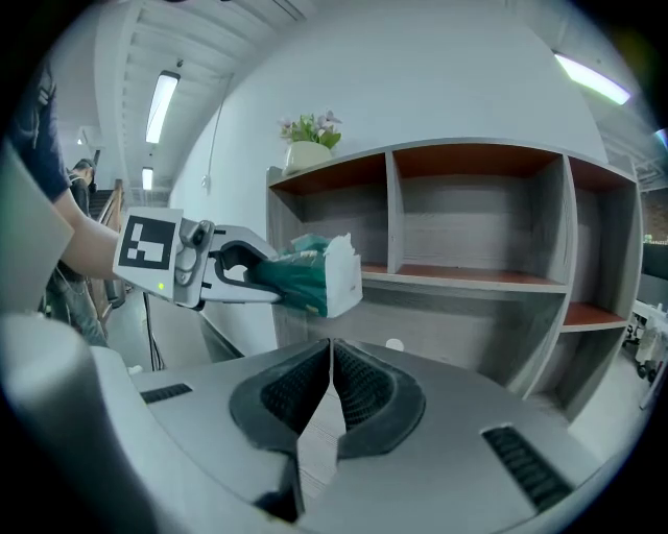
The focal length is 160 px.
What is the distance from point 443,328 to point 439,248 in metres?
0.187

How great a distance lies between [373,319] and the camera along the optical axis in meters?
0.404

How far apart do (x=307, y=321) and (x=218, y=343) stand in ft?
3.767

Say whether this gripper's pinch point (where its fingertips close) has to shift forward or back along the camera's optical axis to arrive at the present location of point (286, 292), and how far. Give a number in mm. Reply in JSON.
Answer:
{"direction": "forward", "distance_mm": 74}

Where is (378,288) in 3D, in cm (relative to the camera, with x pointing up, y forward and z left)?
(-6.8, 38.7, -11.0)

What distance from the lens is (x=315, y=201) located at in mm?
458

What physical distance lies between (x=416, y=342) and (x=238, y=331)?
3.340 feet

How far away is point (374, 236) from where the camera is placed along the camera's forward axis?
0.382 meters

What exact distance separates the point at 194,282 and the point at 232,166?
92.8 cm

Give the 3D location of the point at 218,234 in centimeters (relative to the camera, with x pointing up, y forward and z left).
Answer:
(3.4, 17.0, 14.5)

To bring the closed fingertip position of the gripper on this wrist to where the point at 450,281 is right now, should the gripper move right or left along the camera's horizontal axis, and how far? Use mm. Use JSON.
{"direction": "right", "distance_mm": 174}

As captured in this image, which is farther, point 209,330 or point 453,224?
point 209,330

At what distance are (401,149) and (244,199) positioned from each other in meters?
0.733

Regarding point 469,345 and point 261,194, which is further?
point 261,194

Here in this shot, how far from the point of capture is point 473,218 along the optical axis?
0.262 m

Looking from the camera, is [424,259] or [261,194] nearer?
[424,259]

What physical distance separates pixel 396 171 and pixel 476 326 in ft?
1.229

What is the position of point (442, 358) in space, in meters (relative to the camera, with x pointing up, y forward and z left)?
(-0.244, 0.316, -0.271)

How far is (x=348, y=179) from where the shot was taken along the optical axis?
13.75 inches

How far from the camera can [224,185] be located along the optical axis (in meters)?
0.789

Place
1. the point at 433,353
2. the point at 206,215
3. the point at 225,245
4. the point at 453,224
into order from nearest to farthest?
1. the point at 225,245
2. the point at 453,224
3. the point at 433,353
4. the point at 206,215

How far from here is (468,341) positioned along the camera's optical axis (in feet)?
0.923

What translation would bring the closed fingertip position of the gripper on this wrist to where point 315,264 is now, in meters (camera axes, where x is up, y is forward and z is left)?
(0.050, 0.045, 0.011)

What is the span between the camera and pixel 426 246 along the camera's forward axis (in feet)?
1.059

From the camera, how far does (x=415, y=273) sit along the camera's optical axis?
0.243 meters

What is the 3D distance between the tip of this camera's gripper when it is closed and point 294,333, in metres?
0.441

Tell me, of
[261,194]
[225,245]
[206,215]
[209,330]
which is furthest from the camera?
[209,330]
